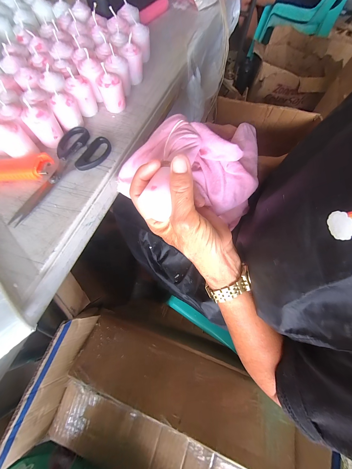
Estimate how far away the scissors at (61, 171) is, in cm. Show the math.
Edge pixels: (8, 222), (111, 145)
Actual span across the view ≈ 18.3 cm
Apparent span = √((111 − 8)² + (222 − 145)²) = 129 px
Focal length ≈ 180 px
Distance from the camera = focal length × actual span ÷ apparent span = 180 × 18.3 ÷ 129 = 25.5 cm
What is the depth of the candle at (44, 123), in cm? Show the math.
Edge pixels: (23, 99), (59, 141)
Actual span across the view ≈ 7.9 cm
Apparent span = √((59 − 23)² + (141 − 99)²) = 55 px
Distance from the camera = focal length × actual span ÷ apparent span = 180 × 7.9 ÷ 55 = 25.9 cm
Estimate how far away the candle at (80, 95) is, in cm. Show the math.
Edge pixels: (66, 67), (96, 114)
Actual span across the view ≈ 8.6 cm
Apparent span = √((96 − 66)² + (114 − 67)²) = 56 px
Distance from the camera = focal length × actual span ÷ apparent span = 180 × 8.6 ÷ 56 = 27.6 cm
